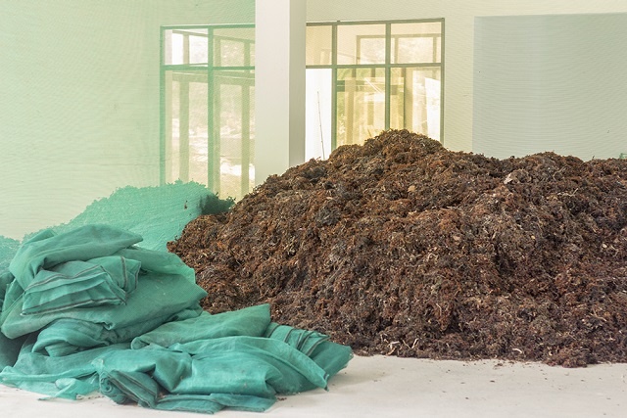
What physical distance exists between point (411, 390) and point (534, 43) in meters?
5.71

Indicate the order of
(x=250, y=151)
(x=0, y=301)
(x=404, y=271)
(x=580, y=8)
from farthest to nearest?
1. (x=580, y=8)
2. (x=250, y=151)
3. (x=404, y=271)
4. (x=0, y=301)

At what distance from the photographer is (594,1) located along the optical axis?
31.4 feet

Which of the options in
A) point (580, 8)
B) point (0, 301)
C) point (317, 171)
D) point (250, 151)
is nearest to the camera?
point (0, 301)

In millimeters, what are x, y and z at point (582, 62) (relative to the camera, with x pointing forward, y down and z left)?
(7867, -1390, -2543)

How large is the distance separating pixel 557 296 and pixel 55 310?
7.04 feet

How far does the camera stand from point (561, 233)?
3.99 metres

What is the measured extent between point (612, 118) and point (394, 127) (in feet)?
10.6

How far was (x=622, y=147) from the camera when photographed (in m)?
7.95

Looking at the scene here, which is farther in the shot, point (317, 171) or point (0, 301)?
point (317, 171)

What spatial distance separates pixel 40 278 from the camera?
294 cm

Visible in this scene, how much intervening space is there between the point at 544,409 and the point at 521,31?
5.85m

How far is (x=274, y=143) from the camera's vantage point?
5984mm

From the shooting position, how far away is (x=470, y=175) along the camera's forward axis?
14.4 ft

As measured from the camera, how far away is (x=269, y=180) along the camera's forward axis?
5.28 metres

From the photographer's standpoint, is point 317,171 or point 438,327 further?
point 317,171

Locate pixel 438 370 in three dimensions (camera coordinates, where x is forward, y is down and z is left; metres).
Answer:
(3.19, 0.62, -0.48)

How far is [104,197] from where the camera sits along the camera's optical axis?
4363 mm

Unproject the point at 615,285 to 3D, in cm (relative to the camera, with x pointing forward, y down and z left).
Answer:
(367, 34, -133)

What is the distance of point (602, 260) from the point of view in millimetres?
3910

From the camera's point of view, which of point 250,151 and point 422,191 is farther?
point 250,151

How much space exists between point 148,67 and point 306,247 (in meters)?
1.54

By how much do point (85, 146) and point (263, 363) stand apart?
78.8 inches
